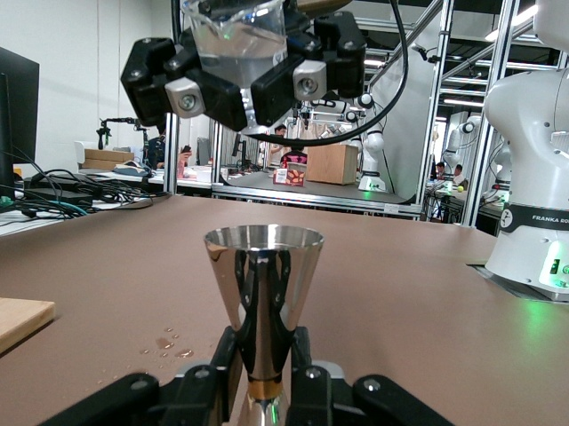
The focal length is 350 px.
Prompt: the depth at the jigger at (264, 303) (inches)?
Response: 4.7 inches.

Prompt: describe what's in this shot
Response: A gripper holds a shiny metal cup-shaped piece over a brown tabletop while another gripper above it holds a clear container, with white robot arms, metal framing and a cluttered desk in the background.

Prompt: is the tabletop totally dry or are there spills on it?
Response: not dry, a few droplets on it

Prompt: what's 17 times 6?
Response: 17 times 6 is 102.

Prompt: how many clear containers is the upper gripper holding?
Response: just one

